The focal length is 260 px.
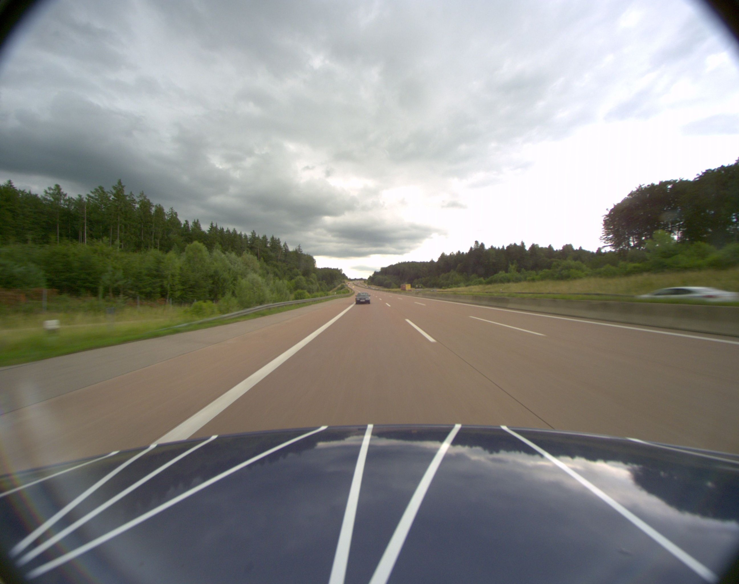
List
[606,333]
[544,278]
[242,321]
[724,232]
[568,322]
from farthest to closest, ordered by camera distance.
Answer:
[724,232], [544,278], [242,321], [568,322], [606,333]

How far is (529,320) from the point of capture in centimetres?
1261

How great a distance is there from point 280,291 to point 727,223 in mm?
99518

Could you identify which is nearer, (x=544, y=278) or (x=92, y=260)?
(x=92, y=260)

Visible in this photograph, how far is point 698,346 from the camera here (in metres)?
6.73

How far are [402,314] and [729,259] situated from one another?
38800mm

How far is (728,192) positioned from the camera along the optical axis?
6270 centimetres

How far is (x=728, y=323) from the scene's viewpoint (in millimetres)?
7310

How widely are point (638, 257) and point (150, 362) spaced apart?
318 feet

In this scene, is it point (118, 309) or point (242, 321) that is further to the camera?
point (118, 309)

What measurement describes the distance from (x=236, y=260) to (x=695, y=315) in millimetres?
68524

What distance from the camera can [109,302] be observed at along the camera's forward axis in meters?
29.3

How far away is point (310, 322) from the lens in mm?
14653

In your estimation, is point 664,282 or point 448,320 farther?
point 664,282

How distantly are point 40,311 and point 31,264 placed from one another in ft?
22.3

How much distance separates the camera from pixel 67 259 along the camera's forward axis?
28225 mm

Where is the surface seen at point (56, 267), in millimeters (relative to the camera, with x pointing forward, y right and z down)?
(27201, -33000, -2859)

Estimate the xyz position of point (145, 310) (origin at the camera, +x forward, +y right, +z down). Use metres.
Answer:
(31.21, -27.08, 1.87)

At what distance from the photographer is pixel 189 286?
4070 cm

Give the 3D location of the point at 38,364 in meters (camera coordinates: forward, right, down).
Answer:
(6.89, -8.84, 1.84)

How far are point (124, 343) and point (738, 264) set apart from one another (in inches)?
2025

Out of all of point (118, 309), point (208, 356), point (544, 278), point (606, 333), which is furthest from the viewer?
point (544, 278)

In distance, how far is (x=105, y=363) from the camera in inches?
268
